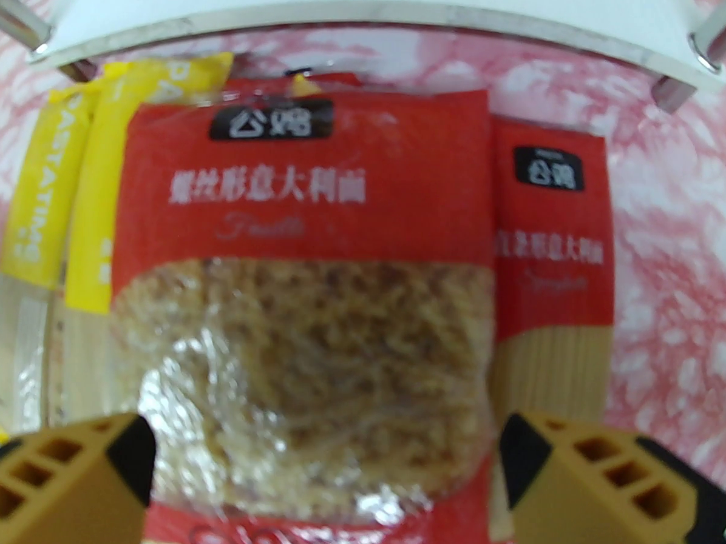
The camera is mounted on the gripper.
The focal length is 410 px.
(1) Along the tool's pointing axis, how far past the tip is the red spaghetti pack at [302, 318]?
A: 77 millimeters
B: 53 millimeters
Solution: B
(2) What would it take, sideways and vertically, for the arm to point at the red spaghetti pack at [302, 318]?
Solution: Left: 11 millimeters; up: 2 millimeters.
